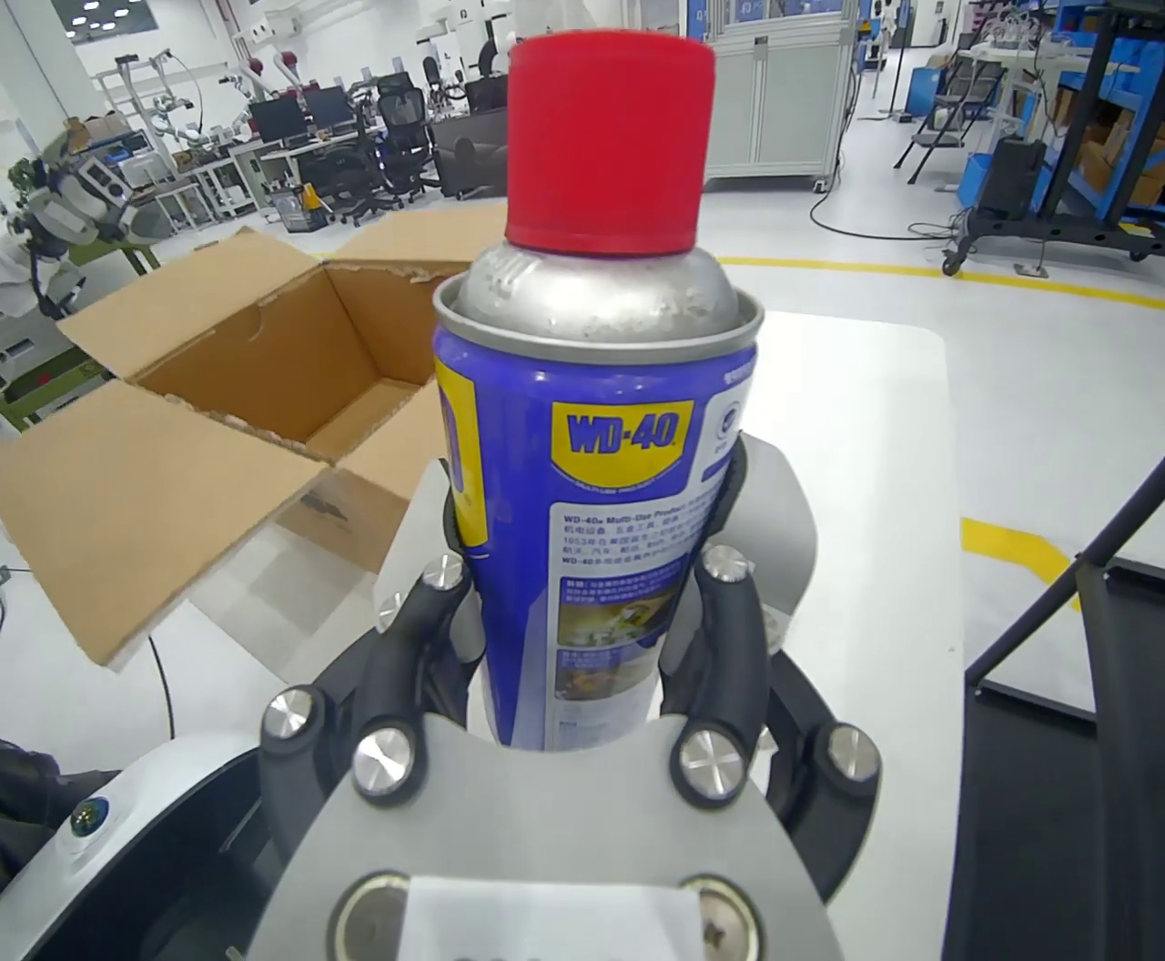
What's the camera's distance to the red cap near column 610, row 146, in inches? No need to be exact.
Approximately 2 in.
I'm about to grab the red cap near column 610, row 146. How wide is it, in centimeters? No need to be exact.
3 cm, roughly.
